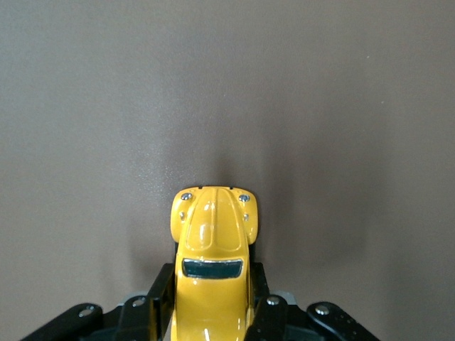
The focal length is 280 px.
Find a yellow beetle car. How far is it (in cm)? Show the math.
Position in the image: (214, 219)
Edges: (175, 263), (249, 263)
Size in pixels = 249 − 175 = 74 px
True size ≈ 3.4 cm
Depth = focal length × true size / size in pixels = 280 × 3.4 / 74 = 12.9 cm
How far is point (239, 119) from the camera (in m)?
0.15
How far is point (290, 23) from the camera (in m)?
0.15
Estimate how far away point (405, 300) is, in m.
0.16
